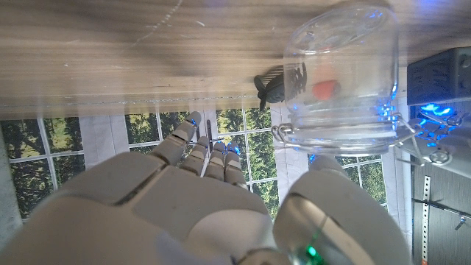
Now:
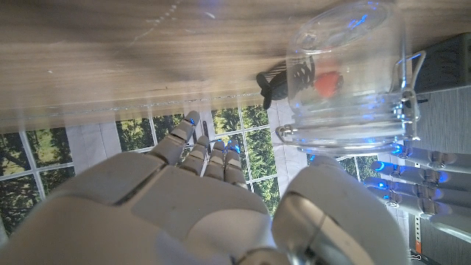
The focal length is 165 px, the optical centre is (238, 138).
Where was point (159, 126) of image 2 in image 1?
[165, 122]
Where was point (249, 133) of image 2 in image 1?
[251, 135]
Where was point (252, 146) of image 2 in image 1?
[253, 148]
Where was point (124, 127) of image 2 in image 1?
[132, 121]
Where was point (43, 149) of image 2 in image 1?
[57, 136]
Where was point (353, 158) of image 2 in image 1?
[356, 168]
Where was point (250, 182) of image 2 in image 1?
[250, 183]
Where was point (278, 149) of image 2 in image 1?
[279, 153]
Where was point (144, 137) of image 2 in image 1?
[150, 131]
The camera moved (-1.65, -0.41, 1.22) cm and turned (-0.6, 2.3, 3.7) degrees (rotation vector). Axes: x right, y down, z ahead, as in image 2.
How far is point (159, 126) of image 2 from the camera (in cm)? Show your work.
Match in image 1: (165, 122)
Lens distortion: small
With the camera's turn undone = (165, 122) rotated by (0.6, -2.3, -3.7) degrees = (156, 125)
Disparity in x = 156 − 159 = -3 px, too small to triangulate
Depth ≈ 59.9 cm
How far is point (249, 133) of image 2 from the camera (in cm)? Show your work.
Match in image 1: (251, 135)
Lens distortion: small
With the camera's turn undone = (251, 135) rotated by (0.6, -2.3, -3.7) degrees = (244, 133)
Disparity in x = 244 − 249 = -5 px, too small to triangulate
Depth ≈ 67.0 cm
